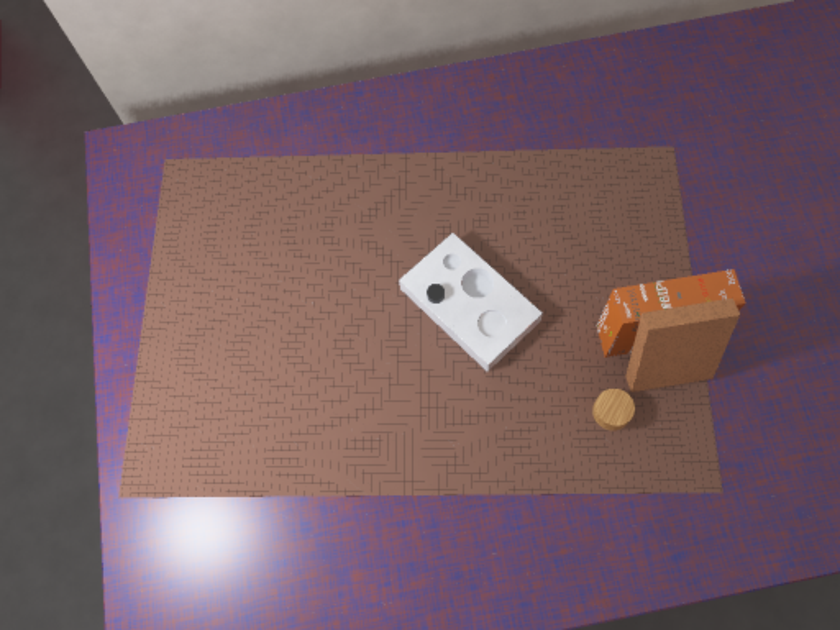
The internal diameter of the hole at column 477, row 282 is 1.5 inches.
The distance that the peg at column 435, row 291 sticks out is 0.5 inches.
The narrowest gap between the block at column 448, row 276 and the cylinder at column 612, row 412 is 4.4 inches.
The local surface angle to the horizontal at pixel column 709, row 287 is 0 degrees.
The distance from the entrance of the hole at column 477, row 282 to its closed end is 0.7 inches.
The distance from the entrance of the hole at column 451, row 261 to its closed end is 0.3 inches.
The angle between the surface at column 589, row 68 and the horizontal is 0 degrees.
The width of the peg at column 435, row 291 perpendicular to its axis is 0.8 inches.
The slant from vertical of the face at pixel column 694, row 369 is 14 degrees.
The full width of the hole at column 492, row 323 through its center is 1.4 inches.
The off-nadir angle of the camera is 22 degrees.
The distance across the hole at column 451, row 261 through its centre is 0.9 inches.
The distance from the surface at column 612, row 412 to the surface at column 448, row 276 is 9.7 inches.
